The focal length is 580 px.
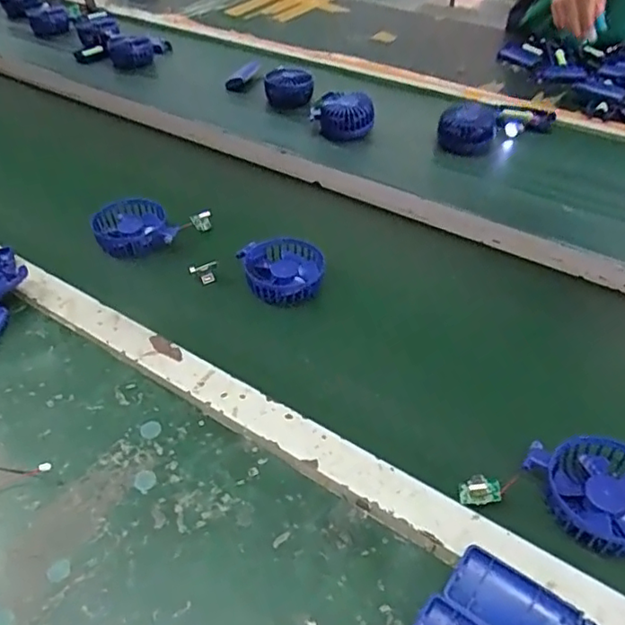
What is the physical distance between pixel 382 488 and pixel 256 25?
132.8 cm

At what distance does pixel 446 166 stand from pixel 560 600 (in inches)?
27.26

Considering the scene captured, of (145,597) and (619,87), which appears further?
(619,87)

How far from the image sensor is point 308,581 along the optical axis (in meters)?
0.42

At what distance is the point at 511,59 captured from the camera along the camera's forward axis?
1181 mm

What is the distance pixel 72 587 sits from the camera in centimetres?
41.9

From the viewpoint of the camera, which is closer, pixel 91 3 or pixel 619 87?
pixel 619 87

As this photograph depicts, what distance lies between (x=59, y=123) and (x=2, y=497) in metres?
0.87

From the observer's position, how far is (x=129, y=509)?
46.3 cm

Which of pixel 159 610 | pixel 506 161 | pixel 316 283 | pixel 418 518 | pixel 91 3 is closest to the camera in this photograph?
pixel 159 610

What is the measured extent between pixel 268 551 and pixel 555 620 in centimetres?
20.2

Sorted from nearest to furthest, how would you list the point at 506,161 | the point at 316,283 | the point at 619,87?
the point at 316,283, the point at 506,161, the point at 619,87

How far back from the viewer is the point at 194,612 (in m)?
0.41

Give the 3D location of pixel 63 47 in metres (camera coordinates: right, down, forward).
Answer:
(-0.541, -0.577, 1.255)

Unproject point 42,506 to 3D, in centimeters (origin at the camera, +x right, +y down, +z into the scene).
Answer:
(-21.8, 15.7, 46.8)

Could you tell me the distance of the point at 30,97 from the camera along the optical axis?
116.8 centimetres

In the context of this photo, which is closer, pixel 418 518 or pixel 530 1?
pixel 418 518

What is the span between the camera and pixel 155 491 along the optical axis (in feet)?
1.56

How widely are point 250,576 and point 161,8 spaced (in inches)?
58.58

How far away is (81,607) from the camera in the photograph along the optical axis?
41.0 cm

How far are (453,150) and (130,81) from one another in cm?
66.0

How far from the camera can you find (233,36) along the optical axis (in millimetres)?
1268

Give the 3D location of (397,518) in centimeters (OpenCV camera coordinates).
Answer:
(6.5, 15.9, 45.2)
